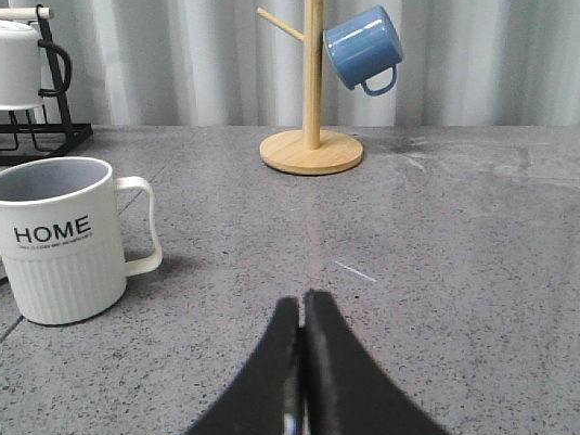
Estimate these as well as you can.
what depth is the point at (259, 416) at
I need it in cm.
7.2
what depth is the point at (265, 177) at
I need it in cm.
59.8
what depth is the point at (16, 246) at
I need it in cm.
34.5
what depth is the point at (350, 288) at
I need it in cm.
40.3
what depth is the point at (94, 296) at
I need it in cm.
37.7
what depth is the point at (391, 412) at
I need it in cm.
7.1
